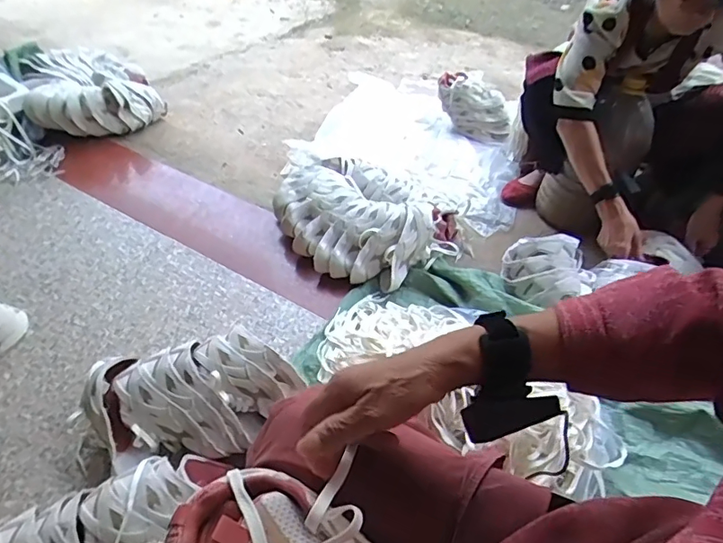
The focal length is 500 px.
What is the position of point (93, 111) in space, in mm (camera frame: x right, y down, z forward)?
(-826, -494, 1503)

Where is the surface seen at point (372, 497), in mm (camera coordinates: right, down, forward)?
(8, 180, 400)

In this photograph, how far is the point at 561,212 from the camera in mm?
1505

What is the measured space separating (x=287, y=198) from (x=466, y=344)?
3.022ft

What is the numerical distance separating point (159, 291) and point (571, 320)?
95.9 centimetres

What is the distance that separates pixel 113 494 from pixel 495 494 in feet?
1.770

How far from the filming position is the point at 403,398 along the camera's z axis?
0.366m

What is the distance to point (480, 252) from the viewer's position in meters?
1.323

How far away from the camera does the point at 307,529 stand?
1.167 feet

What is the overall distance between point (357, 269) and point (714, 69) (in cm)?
104.3

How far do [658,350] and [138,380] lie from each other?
0.739 metres

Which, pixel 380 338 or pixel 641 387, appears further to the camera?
pixel 380 338

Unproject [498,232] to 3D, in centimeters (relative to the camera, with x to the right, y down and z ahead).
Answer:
(37.4, -10.7, 139.0)

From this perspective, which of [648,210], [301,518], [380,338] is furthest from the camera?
[648,210]

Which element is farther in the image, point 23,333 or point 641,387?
point 23,333

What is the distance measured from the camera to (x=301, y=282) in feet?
3.792

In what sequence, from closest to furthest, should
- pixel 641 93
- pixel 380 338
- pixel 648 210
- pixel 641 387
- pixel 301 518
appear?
pixel 301 518 → pixel 641 387 → pixel 380 338 → pixel 648 210 → pixel 641 93

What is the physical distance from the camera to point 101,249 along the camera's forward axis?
1.215 m

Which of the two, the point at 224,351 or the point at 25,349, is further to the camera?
the point at 25,349

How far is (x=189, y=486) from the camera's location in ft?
2.263

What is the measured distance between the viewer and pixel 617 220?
1188 millimetres

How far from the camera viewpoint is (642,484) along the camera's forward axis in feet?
2.767
